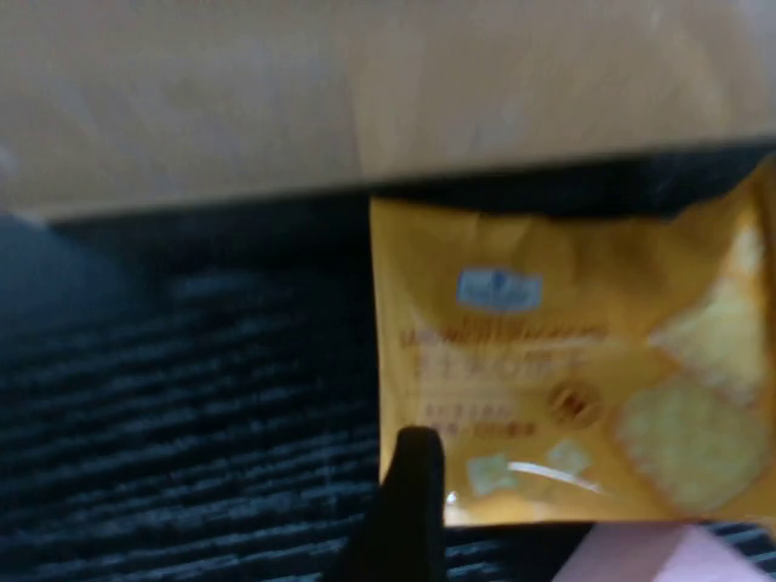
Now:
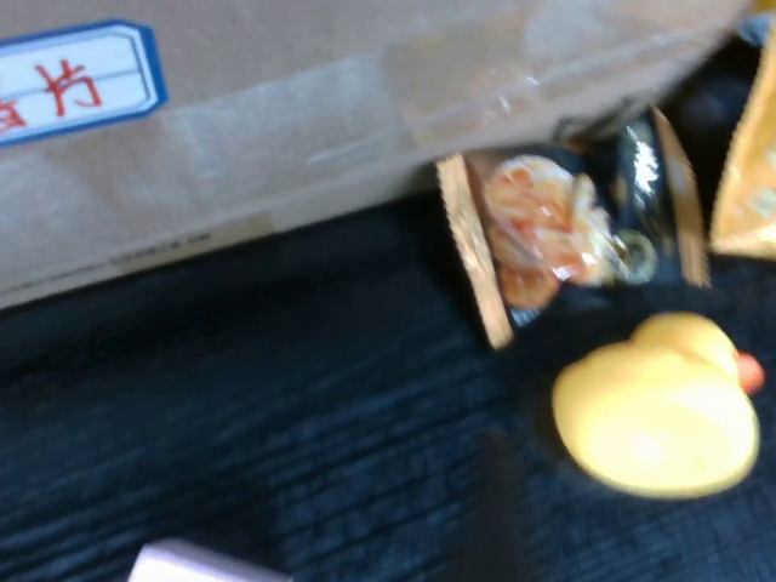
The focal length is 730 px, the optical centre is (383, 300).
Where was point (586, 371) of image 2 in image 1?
out of view
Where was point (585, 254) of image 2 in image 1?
out of view
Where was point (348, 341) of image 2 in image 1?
out of view
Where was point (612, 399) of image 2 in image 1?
out of view
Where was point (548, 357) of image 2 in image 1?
out of view
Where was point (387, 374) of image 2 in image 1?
out of view
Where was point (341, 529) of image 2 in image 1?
on the gripper
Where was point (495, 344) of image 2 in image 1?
out of view
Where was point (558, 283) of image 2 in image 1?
out of view
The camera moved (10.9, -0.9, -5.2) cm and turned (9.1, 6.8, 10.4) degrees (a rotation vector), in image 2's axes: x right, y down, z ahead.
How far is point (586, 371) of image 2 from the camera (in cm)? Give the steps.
Same point in image 1: out of view, so can't triangulate
Depth ~ 19.9 cm
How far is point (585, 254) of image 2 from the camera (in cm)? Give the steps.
Same point in image 1: out of view, so can't triangulate
Depth ~ 20.2 cm
